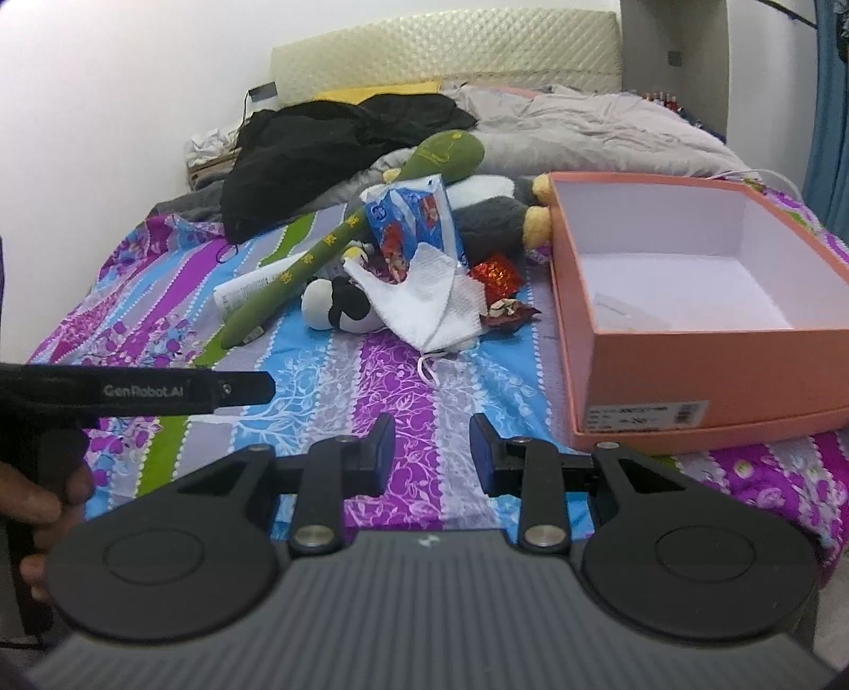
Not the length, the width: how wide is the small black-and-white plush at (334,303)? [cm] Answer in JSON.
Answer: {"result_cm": 6.2}
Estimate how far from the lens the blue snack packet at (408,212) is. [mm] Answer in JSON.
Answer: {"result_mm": 430}
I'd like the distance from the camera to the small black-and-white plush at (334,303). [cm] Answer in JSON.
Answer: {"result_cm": 42.4}
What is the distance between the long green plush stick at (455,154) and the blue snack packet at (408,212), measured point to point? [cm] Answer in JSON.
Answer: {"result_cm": 13.6}
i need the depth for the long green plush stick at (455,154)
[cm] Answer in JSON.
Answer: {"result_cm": 49.5}
